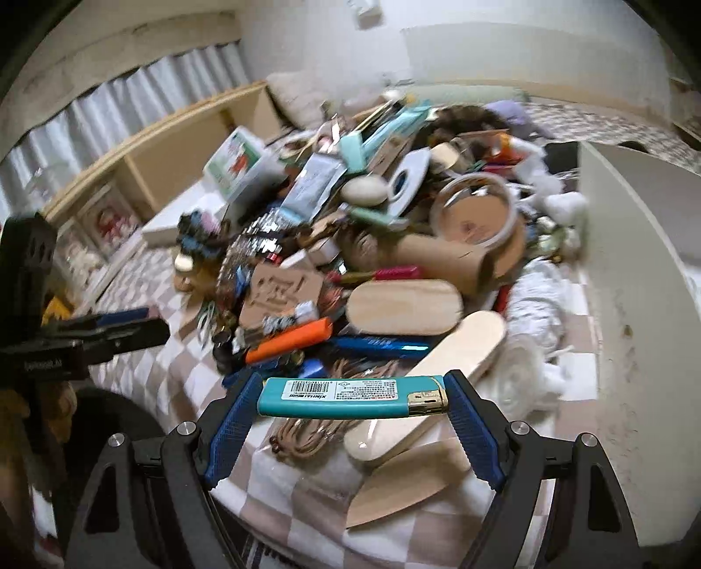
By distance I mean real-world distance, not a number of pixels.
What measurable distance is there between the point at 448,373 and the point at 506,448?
0.05m

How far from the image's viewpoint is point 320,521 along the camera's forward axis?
12.5 cm

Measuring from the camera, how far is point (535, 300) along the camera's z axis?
0.496 ft

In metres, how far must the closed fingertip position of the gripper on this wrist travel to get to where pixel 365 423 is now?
0.05

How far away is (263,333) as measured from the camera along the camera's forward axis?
226 millimetres

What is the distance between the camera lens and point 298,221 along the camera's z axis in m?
0.30

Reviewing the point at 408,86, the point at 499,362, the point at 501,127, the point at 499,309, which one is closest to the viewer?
the point at 499,362

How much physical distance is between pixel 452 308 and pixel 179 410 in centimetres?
25.6

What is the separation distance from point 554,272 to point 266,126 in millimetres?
1282

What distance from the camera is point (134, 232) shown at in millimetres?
628

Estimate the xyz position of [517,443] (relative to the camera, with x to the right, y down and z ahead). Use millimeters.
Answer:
(50, 43, 62)

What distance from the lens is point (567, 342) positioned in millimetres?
156

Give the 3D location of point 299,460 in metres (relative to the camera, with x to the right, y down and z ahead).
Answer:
(-0.036, 0.106, 0.156)

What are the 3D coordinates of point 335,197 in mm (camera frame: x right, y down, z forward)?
(-20, -116, 287)

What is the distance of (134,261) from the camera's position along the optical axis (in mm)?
528

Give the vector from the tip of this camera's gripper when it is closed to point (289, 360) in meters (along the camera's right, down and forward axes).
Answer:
(-0.047, 0.005, 0.059)

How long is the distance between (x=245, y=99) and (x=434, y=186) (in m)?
1.17

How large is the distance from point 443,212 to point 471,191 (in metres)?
0.04

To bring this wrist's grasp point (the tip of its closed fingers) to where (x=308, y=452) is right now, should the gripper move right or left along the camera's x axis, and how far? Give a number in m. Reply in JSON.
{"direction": "left", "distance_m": 0.029}

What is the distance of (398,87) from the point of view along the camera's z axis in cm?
92.7

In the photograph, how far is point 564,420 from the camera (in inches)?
4.74

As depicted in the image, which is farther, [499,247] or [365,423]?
[499,247]

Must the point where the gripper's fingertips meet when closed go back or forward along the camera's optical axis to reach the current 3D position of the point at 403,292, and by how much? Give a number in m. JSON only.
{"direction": "forward", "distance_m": 0.069}

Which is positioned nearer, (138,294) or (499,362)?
(499,362)

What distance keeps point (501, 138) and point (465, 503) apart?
441mm

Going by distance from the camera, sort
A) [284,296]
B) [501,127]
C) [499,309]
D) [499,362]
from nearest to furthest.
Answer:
1. [499,362]
2. [499,309]
3. [284,296]
4. [501,127]

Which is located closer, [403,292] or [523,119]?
[403,292]
